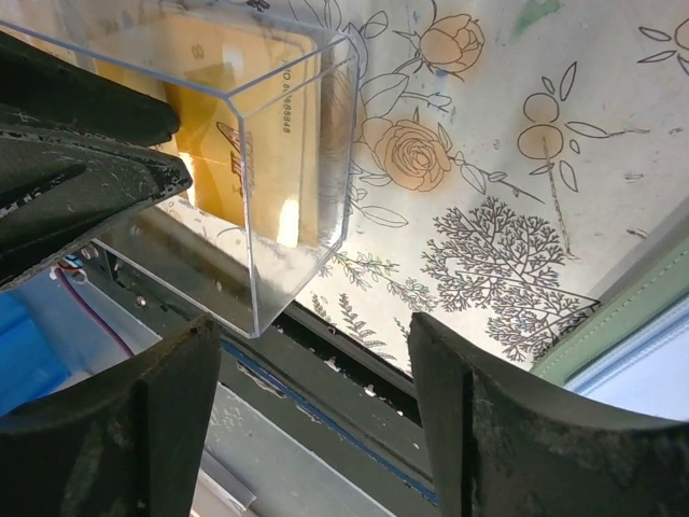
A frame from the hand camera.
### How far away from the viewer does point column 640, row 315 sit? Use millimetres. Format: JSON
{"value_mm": 147}

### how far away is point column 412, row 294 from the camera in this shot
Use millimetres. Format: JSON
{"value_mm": 207}

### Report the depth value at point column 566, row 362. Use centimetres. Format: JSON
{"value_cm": 17.5}

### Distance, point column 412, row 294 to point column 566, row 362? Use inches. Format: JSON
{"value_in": 2.6}

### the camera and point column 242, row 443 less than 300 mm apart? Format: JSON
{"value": false}

